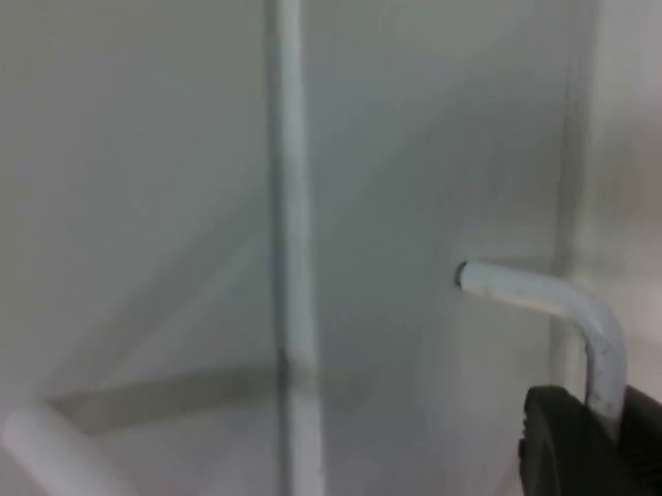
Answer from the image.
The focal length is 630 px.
Could you work out the distance between pixel (x=610, y=441) and pixel (x=574, y=419)? (Unit: centimetres) Return JSON. Answer: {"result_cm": 0.7}
How far from the camera would you say pixel (x=603, y=390) is? (Unit: centimetres) Return JSON. Answer: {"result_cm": 11.0}
Give me the depth of pixel (x=614, y=466). (Unit: centimetres) Return JSON. Answer: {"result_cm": 8.9}
Depth to pixel (x=578, y=443), please. (Unit: centimetres) Return JSON. Answer: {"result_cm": 9.5}
